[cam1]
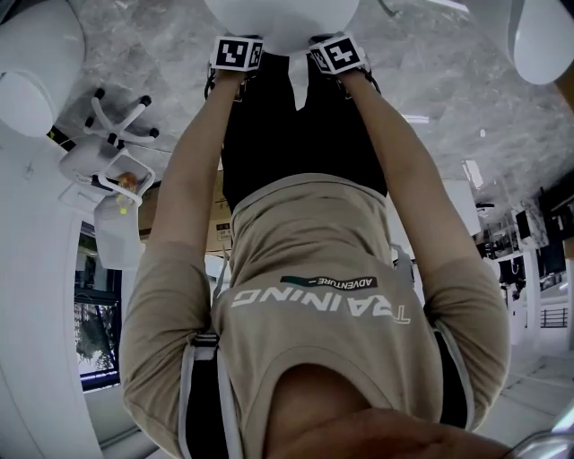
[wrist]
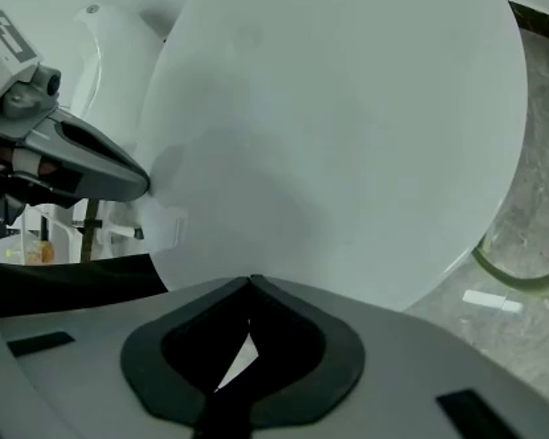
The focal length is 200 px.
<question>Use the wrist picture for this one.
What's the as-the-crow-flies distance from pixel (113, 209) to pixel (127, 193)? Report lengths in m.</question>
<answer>Straight line: 1.141 metres.</answer>
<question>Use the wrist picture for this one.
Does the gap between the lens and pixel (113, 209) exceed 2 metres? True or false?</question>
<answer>false</answer>
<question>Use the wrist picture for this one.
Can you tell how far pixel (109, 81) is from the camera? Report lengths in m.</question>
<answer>Approximately 0.505 metres.</answer>
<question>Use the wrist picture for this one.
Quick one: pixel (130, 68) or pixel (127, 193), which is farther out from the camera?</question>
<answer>Pixel (130, 68) is more distant.</answer>
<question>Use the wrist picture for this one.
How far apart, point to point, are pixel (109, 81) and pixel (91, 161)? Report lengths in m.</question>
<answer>Looks like 0.820 metres.</answer>
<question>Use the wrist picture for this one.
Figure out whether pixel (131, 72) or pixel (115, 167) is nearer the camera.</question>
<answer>Pixel (115, 167), I think.</answer>
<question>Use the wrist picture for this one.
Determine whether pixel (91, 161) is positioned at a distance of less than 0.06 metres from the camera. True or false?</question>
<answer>false</answer>
